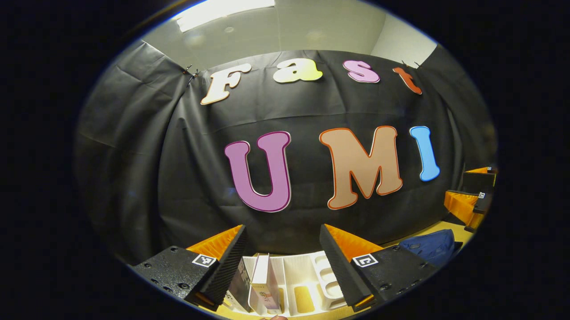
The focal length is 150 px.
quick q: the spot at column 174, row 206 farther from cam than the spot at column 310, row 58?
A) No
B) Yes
A

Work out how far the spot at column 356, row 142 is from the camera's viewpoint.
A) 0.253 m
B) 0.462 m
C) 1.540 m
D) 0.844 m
B

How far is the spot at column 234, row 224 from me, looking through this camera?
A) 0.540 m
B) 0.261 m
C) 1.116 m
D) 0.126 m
A

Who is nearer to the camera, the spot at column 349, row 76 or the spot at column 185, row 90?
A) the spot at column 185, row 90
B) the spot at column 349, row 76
B

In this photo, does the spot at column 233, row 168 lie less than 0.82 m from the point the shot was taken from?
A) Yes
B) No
A

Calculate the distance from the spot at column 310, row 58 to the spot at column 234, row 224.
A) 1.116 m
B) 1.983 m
A

